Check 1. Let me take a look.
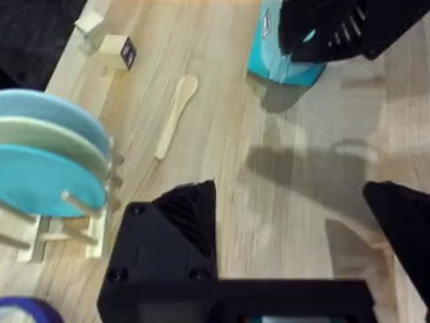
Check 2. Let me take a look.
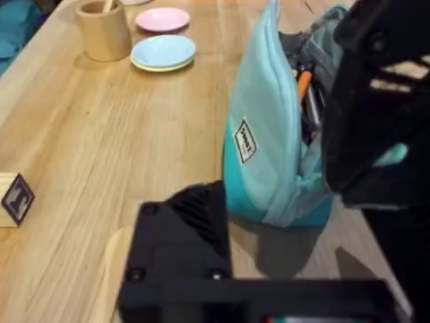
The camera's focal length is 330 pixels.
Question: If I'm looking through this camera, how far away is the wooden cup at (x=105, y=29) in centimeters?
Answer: About 38.9 cm

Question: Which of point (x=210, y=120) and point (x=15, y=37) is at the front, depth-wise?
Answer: Point (x=210, y=120)

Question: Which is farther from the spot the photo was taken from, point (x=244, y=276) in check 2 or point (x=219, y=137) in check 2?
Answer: Point (x=219, y=137) in check 2

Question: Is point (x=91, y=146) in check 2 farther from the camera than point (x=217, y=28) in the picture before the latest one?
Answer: No

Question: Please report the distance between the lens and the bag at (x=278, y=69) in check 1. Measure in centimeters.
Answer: About 33.5 cm

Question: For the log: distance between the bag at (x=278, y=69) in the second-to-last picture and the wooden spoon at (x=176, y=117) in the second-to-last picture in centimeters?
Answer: About 12.1 cm

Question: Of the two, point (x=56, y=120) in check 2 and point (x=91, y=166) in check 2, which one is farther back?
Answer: Point (x=56, y=120) in check 2

